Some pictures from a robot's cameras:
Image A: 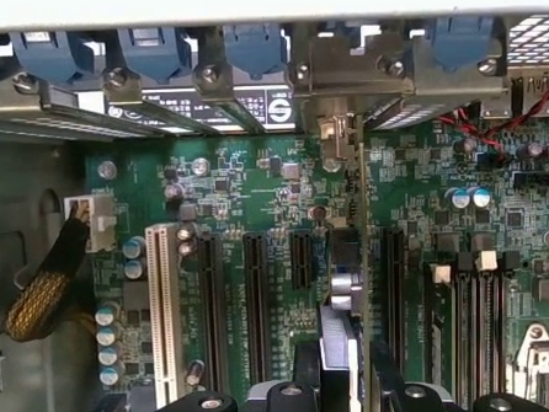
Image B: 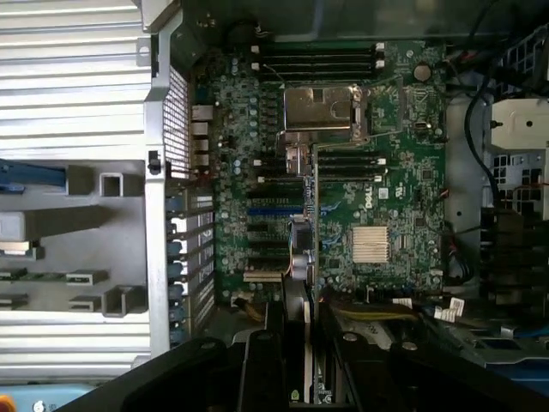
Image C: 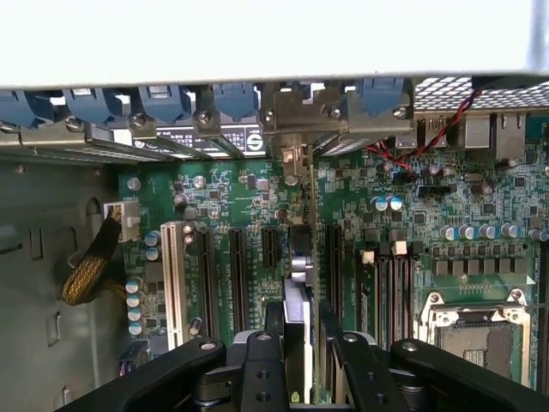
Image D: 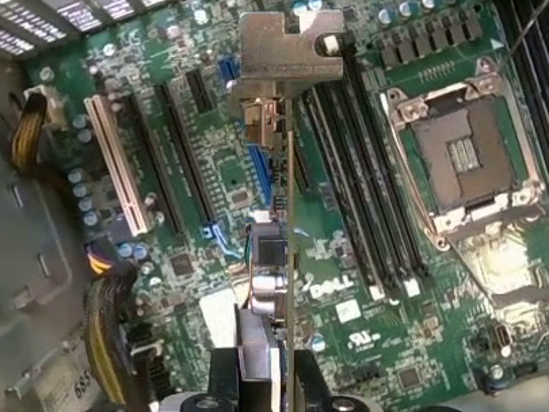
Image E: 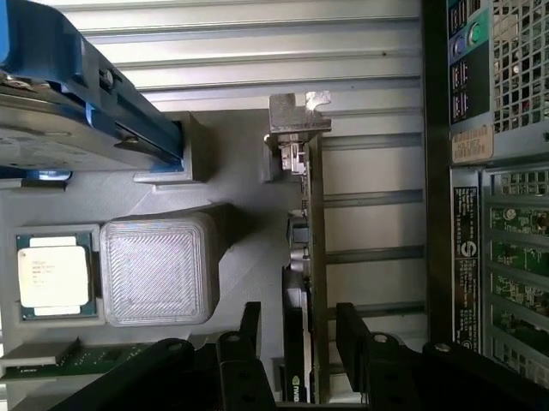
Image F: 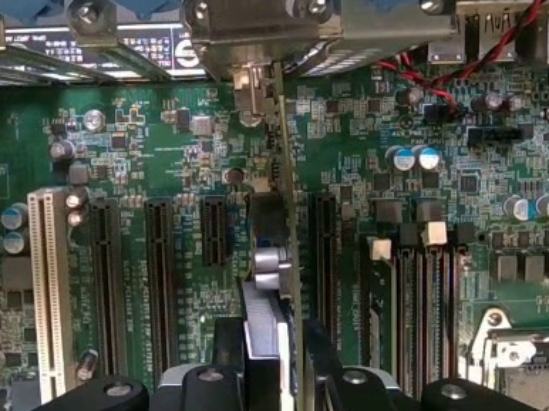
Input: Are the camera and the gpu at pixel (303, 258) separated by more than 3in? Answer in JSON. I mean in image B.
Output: {"value": true}
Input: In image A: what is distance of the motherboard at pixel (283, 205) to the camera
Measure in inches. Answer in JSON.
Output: {"value_in": 8.6}
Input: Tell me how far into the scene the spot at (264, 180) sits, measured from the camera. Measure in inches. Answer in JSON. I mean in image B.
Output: {"value_in": 15.9}
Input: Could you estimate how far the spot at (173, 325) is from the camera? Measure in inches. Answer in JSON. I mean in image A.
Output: {"value_in": 8.4}
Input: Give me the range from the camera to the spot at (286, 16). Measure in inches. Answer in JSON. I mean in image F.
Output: {"value_in": 3.9}
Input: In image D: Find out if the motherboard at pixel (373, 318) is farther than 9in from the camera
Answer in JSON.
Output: {"value": true}
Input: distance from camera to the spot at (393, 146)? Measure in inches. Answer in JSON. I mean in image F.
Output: {"value_in": 8.5}
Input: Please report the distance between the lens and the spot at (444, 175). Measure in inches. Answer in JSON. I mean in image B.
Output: {"value_in": 16.1}
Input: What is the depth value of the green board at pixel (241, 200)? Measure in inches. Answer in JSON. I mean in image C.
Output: {"value_in": 8.5}
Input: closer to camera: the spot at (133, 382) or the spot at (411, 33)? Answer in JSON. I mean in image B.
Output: {"value": "spot at (133, 382)"}
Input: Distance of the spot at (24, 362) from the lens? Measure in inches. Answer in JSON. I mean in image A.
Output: {"value_in": 7.2}
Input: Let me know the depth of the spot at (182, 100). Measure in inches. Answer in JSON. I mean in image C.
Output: {"value_in": 3.7}
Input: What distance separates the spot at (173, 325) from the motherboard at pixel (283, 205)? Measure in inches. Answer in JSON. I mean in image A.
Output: {"value_in": 2.8}
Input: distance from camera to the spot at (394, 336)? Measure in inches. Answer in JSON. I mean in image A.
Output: {"value_in": 8.6}
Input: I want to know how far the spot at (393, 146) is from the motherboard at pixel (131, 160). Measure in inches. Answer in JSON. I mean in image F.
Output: {"value_in": 3.9}
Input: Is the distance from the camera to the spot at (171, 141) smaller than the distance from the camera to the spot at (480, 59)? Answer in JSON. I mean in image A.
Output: {"value": false}
